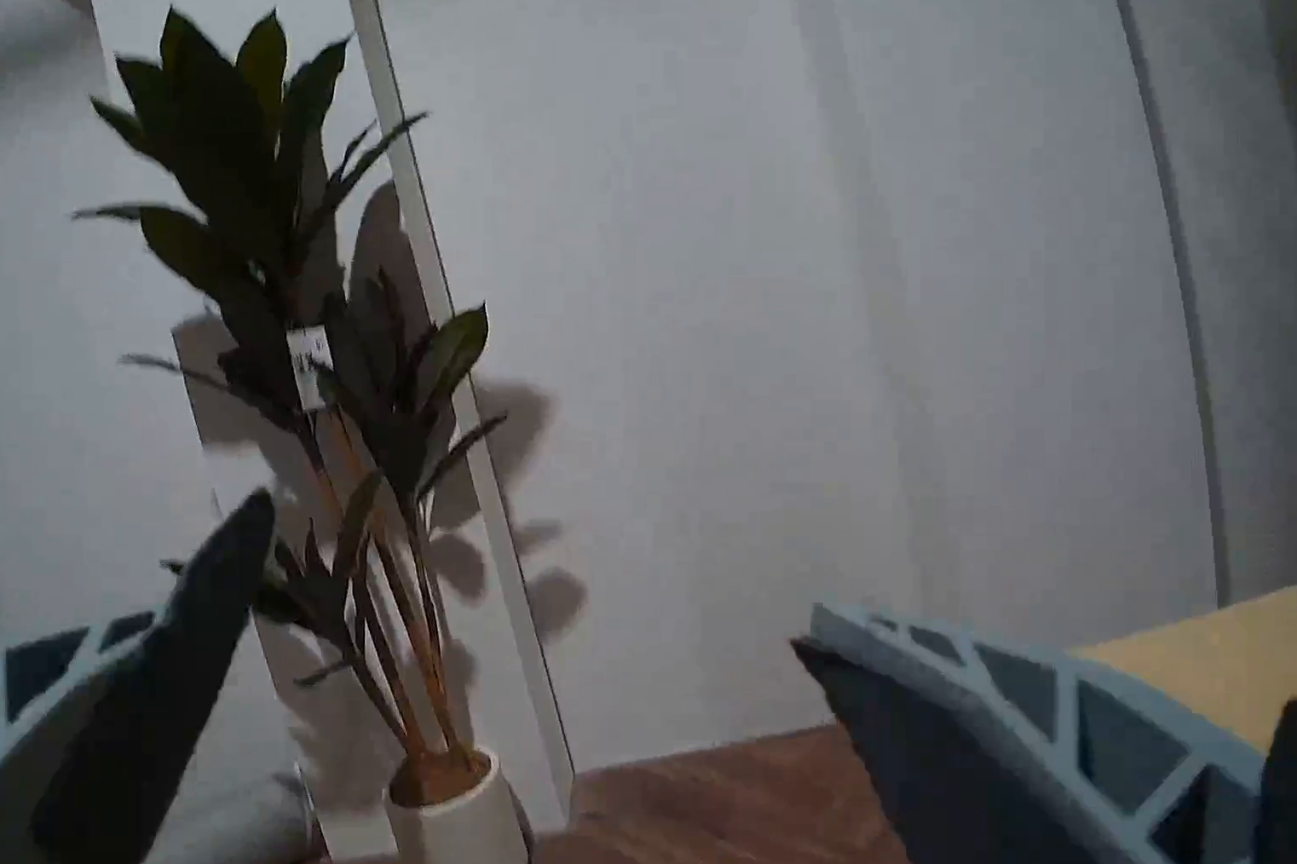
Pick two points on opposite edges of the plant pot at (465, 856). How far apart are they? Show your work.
Real size ≈ 21.6 cm
Edge pixels: (399, 854), (519, 816)
Size in the image = sqrt((519 - 399)^2 + (854 - 816)^2) = 126 px
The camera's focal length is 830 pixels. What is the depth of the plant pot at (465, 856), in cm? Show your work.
Depth = focal length * real size / size in the image = 830 * 21.6 / 126 = 142.3 cm
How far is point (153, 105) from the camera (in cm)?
113.0
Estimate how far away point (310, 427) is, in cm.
137.8
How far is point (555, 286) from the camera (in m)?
1.633
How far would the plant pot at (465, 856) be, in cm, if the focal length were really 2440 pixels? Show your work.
Depth = focal length * real size / size in the image = 2440 * 21.6 / 126 = 418.3 cm
